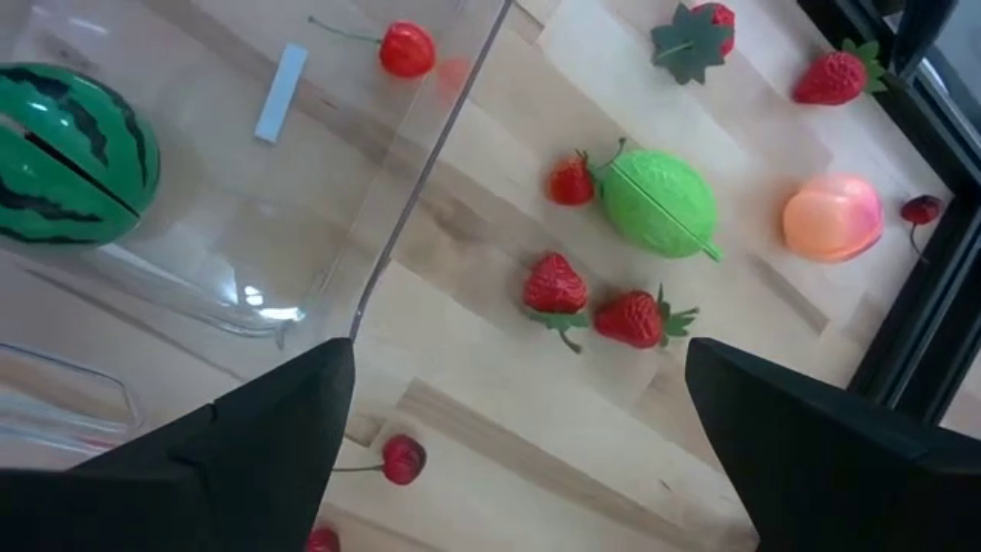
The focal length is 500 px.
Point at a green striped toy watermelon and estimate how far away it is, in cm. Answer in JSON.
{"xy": [80, 152], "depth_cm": 15.7}
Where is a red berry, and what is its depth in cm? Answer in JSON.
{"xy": [406, 54], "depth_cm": 22.2}
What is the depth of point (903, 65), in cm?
30.2
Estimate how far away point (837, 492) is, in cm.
6.9
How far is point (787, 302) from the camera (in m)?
0.333
